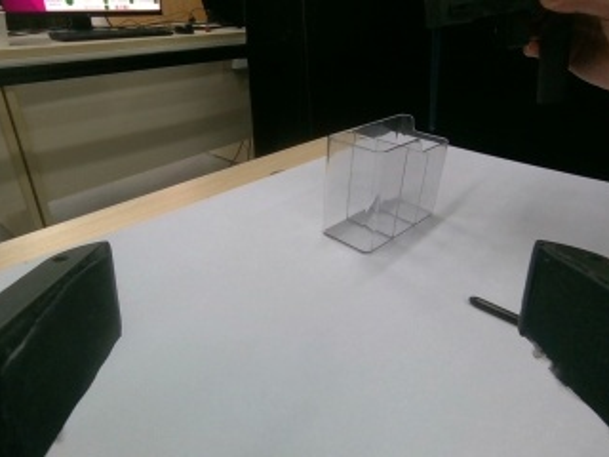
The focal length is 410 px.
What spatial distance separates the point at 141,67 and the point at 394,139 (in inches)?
35.76

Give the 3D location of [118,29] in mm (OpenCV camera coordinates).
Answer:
(-735, -787, 1581)

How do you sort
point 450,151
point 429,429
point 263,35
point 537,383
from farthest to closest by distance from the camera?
1. point 263,35
2. point 450,151
3. point 537,383
4. point 429,429

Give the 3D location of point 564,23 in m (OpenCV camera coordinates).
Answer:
(0.225, -0.178, 0.371)

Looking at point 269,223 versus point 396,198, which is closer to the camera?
point 396,198

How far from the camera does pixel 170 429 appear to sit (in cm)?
22.6

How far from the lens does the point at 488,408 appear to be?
0.253m

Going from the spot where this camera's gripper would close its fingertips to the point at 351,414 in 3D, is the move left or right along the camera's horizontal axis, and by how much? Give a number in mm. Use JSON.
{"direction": "right", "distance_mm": 25}

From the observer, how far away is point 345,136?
396mm

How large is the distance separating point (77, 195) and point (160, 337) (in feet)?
4.599

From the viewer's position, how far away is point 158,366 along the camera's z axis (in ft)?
0.868

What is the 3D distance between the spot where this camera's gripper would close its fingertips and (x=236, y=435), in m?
0.161

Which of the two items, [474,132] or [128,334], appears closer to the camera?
[128,334]

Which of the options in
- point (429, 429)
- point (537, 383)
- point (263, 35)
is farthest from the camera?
point (263, 35)

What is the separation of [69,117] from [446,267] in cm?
139.3

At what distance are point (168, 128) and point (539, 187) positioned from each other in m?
1.452

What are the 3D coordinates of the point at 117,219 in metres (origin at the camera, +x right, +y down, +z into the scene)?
(-0.221, -0.010, 0.473)

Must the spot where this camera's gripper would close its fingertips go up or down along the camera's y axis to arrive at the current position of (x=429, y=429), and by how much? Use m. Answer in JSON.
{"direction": "down", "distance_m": 0.106}

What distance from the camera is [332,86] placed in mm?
1452

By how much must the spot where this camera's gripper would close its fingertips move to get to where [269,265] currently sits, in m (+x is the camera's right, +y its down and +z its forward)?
(-0.035, 0.026, 0.257)

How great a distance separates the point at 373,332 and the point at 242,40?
1.328m

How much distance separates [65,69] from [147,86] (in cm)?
60.5

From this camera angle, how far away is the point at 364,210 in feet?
1.241

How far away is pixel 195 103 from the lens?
67.81 inches

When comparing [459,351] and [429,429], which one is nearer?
[429,429]

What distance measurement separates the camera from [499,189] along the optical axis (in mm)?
538

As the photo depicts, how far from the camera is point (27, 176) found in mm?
1288
